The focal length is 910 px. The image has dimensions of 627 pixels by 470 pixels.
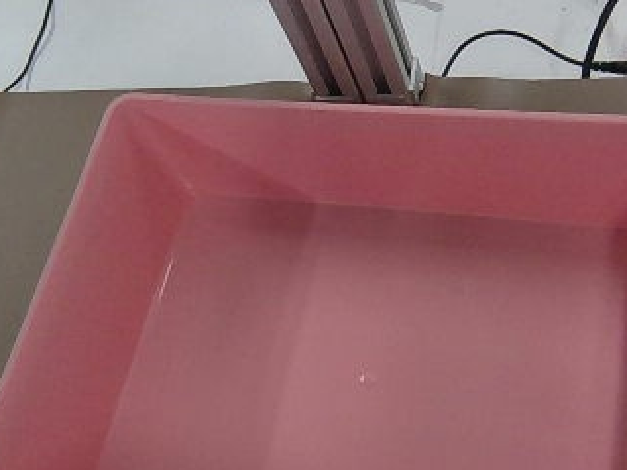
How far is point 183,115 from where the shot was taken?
20.64 inches

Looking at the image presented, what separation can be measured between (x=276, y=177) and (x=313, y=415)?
14.7 centimetres

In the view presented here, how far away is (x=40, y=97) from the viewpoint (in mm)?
695

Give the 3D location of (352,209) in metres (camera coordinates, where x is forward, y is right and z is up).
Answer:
(0.566, 0.025, 0.016)

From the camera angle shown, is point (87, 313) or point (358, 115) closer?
point (358, 115)

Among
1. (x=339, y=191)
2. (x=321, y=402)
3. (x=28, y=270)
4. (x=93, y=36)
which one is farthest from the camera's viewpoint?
(x=93, y=36)

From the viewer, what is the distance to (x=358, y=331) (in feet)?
1.733

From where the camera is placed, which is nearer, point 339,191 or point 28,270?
point 339,191

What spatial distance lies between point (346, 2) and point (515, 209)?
152 millimetres

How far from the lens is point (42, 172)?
26.02 inches

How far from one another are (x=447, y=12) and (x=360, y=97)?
21.8 cm

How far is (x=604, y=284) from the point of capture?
1.639 ft

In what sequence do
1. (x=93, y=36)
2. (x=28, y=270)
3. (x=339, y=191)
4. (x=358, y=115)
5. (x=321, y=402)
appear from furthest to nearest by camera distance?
(x=93, y=36) → (x=28, y=270) → (x=339, y=191) → (x=321, y=402) → (x=358, y=115)

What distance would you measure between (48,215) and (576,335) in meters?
0.367

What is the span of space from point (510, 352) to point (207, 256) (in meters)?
0.200

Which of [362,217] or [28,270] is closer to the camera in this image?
[362,217]

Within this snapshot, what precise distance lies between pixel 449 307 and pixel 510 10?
32.2 cm

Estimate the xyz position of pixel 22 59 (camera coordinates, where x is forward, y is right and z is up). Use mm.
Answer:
(875, -281, 169)

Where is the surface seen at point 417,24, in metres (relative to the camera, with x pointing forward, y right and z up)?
(0.756, 0.087, 0.177)

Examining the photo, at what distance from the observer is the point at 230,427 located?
523 mm

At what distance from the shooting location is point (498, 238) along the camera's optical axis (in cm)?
53.0

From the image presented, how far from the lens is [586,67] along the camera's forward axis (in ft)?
1.930

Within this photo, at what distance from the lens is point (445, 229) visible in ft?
1.777
